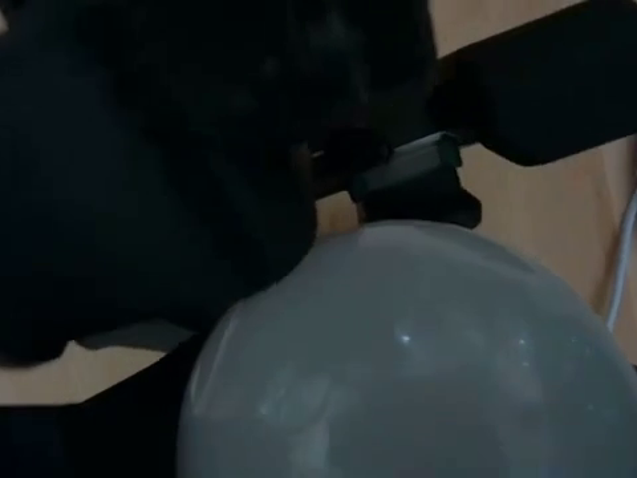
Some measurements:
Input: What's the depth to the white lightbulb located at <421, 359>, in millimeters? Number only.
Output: 56
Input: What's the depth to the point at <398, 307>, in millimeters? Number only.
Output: 59
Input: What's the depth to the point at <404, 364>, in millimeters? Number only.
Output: 56
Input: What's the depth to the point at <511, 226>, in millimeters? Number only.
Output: 190
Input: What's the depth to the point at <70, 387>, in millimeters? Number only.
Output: 183
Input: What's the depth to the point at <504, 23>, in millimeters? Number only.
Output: 196
